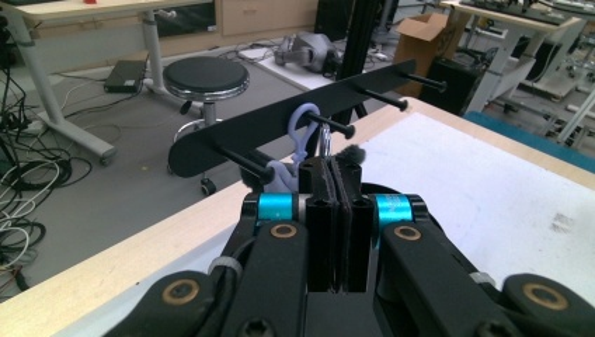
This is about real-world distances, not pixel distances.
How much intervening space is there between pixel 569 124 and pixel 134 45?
2439 mm

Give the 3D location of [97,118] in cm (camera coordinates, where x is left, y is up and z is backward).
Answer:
(107.8, 26.8, -162.8)

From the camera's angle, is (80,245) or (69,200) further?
(69,200)

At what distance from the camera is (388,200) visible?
0.088 meters

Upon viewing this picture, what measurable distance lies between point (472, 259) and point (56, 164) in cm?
156.0

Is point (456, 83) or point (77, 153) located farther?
point (456, 83)

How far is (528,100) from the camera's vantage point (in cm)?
244.1

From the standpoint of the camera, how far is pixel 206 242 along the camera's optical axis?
0.335 meters

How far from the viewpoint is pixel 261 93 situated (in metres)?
2.094

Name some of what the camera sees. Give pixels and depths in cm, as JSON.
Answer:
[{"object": "black metal rack bar", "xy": [260, 122], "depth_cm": 17.7}]

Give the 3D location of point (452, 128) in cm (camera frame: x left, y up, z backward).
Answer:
(-31.1, 8.0, -60.9)

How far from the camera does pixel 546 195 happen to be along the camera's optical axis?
0.468 m

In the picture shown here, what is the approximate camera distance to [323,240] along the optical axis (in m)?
0.083

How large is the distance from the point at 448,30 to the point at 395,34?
5.566ft

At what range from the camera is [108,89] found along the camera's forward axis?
1.852 m

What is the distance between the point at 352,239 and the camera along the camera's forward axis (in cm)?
8.2

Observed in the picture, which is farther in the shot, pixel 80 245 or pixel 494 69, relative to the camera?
pixel 494 69

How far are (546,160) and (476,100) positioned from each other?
155.4 centimetres
